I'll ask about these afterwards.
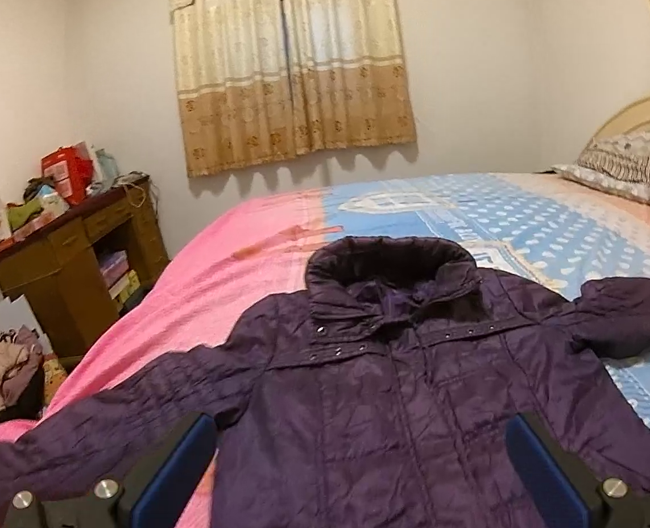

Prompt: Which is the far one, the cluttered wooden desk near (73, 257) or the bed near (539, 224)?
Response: The cluttered wooden desk

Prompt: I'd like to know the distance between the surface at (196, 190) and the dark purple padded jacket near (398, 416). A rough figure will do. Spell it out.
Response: Two hundred four centimetres

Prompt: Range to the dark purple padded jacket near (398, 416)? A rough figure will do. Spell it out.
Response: Twenty-seven centimetres

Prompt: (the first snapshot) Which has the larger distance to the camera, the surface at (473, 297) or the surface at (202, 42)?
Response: The surface at (202, 42)

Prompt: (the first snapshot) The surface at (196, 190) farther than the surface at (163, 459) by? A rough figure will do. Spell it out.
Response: One hundred ninety-five centimetres

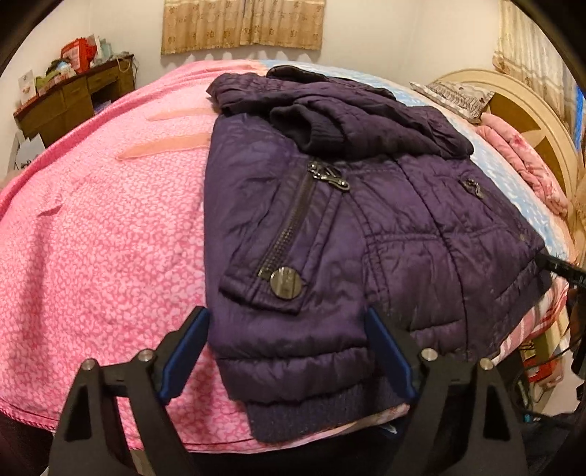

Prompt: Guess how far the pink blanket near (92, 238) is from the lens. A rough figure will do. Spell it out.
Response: Thirteen centimetres

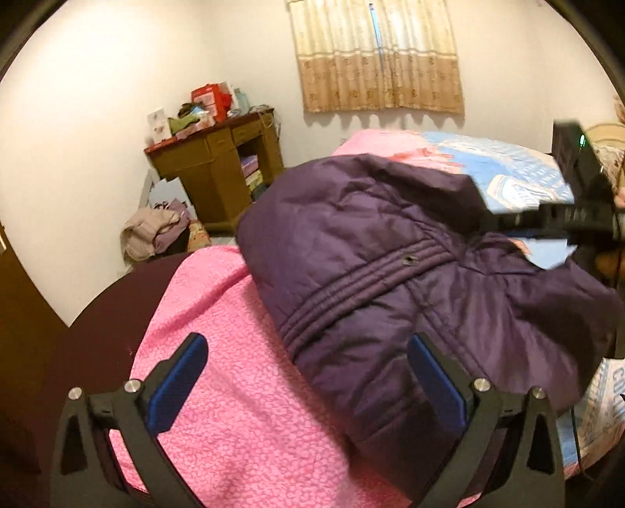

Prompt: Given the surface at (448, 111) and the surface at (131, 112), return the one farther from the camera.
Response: The surface at (448, 111)

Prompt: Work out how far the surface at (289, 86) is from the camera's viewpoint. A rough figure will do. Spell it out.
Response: One hundred fifty-two centimetres

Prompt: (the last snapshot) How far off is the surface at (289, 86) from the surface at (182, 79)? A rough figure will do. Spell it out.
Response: Eighty-five centimetres

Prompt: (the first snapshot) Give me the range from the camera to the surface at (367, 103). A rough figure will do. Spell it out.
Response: One hundred eighty-four centimetres

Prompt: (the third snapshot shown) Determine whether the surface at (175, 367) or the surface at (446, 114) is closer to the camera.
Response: The surface at (175, 367)

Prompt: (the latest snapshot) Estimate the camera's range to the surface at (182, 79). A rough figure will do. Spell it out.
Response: One hundred twenty-three centimetres

